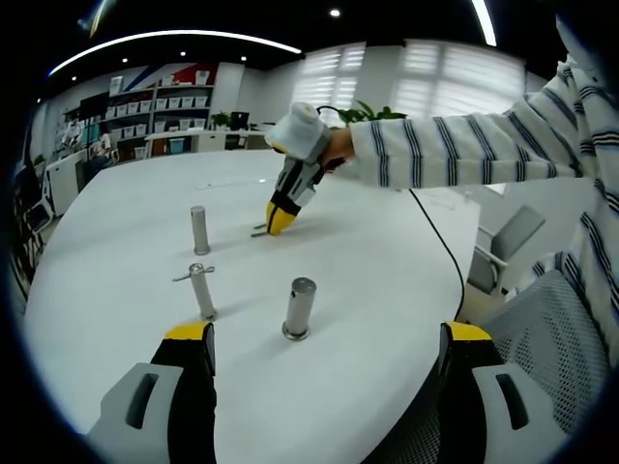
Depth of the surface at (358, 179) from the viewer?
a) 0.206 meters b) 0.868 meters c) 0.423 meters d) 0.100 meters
b
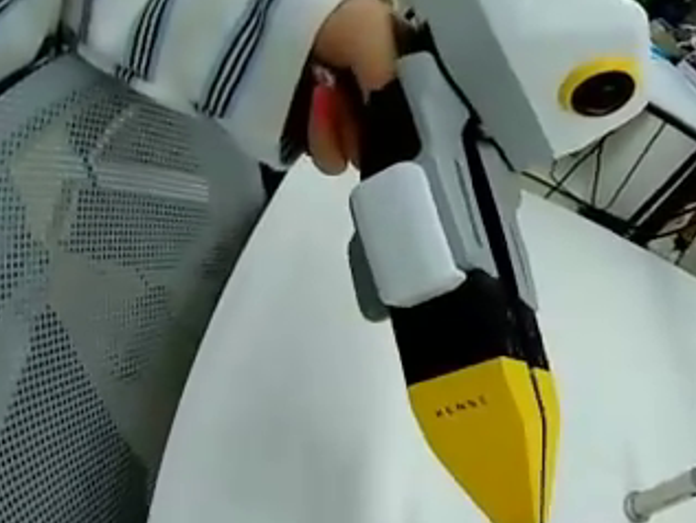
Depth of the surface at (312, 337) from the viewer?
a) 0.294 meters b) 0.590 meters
a
